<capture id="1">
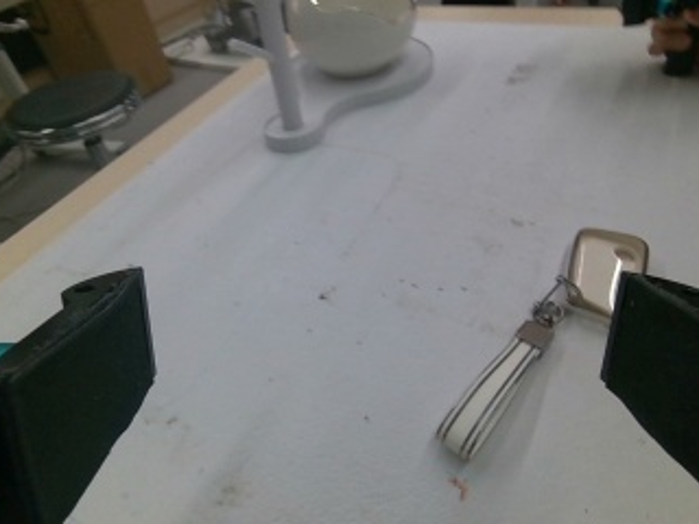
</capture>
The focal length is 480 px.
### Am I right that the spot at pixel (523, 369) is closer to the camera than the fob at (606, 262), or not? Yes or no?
Yes

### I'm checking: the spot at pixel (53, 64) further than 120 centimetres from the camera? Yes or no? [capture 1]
Yes

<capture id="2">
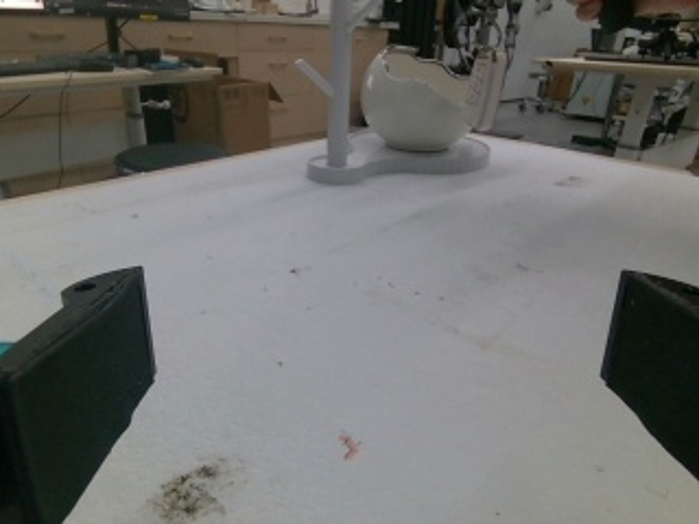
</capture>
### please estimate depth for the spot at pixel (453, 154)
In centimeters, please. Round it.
54 centimetres

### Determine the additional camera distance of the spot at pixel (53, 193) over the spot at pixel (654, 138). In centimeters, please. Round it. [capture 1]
121 centimetres

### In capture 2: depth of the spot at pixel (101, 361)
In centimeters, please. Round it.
7 centimetres

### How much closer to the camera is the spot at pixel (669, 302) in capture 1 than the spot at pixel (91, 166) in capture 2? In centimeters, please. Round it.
173 centimetres

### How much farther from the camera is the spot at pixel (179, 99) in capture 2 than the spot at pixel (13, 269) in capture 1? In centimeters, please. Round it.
186 centimetres

